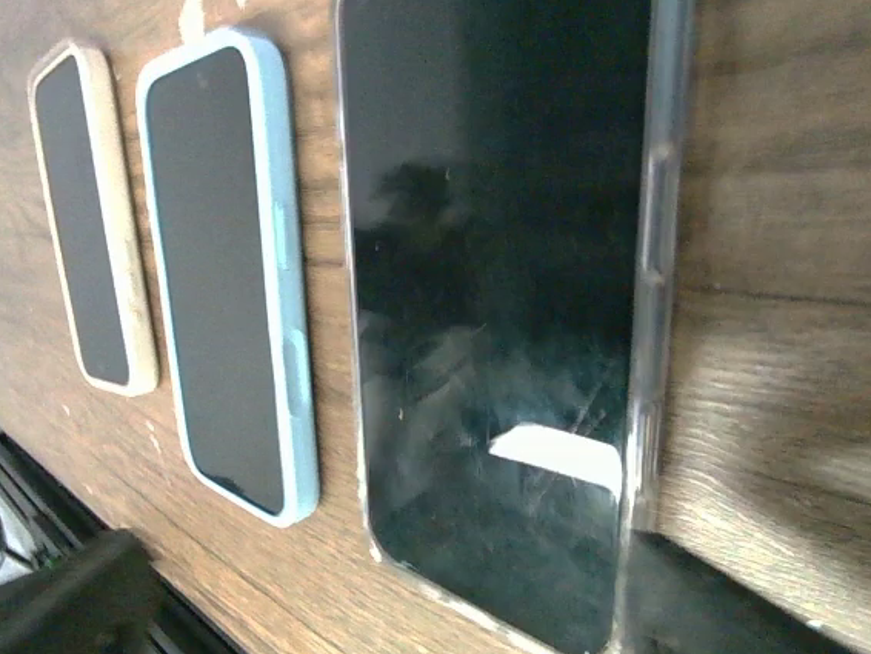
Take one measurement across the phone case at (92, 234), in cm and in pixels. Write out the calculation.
True span ~ 15.6 cm
Edges: (62, 41), (118, 392)
Span in pixels = sqrt((118 - 62)**2 + (392 - 41)**2) = 355 px
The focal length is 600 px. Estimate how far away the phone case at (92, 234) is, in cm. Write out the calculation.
Depth = focal length * true span / span in pixels = 600 * 15.6 / 355 = 26.4 cm
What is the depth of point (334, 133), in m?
0.161
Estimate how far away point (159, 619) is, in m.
0.354
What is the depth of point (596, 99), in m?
0.096
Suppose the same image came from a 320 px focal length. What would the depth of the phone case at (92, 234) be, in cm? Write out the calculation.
Depth = focal length * true span / span in pixels = 320 * 15.6 / 355 = 14.1 cm
